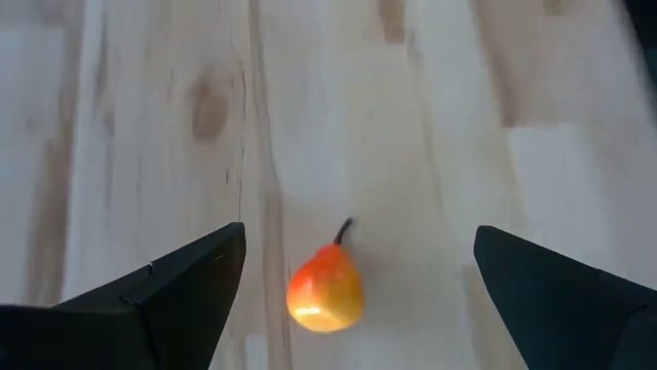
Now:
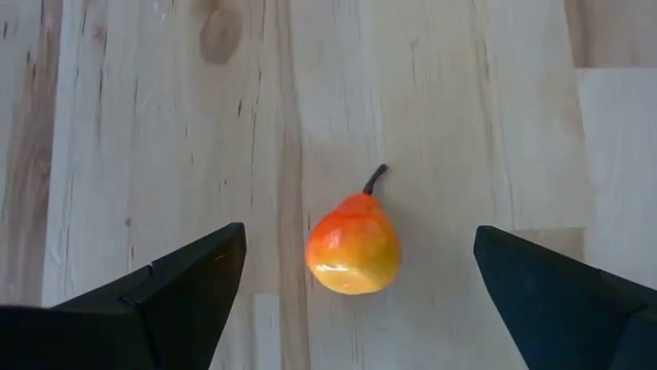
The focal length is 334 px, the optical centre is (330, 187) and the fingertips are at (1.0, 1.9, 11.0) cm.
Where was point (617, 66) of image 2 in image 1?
[540, 124]
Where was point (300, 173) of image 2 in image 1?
[280, 230]
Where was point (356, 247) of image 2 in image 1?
[327, 290]
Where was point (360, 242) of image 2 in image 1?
[331, 286]
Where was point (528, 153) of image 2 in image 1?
[470, 200]
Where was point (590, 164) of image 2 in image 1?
[524, 208]
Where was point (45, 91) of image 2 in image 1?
[62, 169]
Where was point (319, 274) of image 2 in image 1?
[298, 317]
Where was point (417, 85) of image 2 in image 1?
[374, 149]
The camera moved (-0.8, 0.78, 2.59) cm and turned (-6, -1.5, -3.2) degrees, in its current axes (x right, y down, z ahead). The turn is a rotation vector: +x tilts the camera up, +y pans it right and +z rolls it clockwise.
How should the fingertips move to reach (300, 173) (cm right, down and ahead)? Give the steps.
In image 1: (280, 230)
Lens distortion: small
Corrected for the turn = (280, 230) rotated by (6, 1.5, 3.2) degrees = (288, 192)
Disparity in y = 192 − 173 = 19 px
Pixels from centre = 192 − 187 = 5 px
Depth = (focal length × move down − pixels from centre × move ahead) ÷ disparity = (334 × 0.78 − 5 × 2.59) ÷ 19 = (260.52 − 12.95) ÷ 19 = 247.57 ÷ 19 = 13.0 cm
Right of the camera = (x − centre x) × depth ÷ focal length = (300 − 330) × 13.0 ÷ 334 = -1.2 cm
Down from the camera = (y − centre y) × depth ÷ focal length = (173 − 187) × 13.0 ÷ 334 = -0.5 cm
From the fingertips = (right, down, depth) − fingertips = (-1.2, -0.5, 13.0) − (1.0, 1.9, 11.0) = (-2.2, -2.4, 2.0) cm
If I closed now, would that point be between the fingertips? no
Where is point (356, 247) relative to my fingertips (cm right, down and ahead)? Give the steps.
In image 1: (327, 290)
Lens distortion: small
Corrected for the turn = (327, 290) rotated by (6, 1.5, 3.2) degrees = (331, 253)
Disparity in x = 331 − 356 = -25 px
Pixels from centre = 331 − 330 = 1 px
Depth = (focal length × move right − pixels from centre × move ahead) ÷ disparity = (334 × (-0.8) − 1 × 2.59) ÷ (-25) = (-267.2 − 2.59) ÷ (-25) = -269.79 ÷ (-25) = 10.8 cm
Right of the camera = (x − centre x) × depth ÷ focal length = (356 − 330) × 10.8 ÷ 334 = 0.8 cm
Down from the camera = (y − centre y) × depth ÷ focal length = (247 − 187) × 10.8 ÷ 334 = 1.9 cm
From the fingertips = (right, down, depth) − fingertips = (0.8, 1.9, 10.8) − (1.0, 1.9, 11.0) = (-0.2, 0.0, -0.2) cm
If I closed now, would that point be between the fingertips? yes
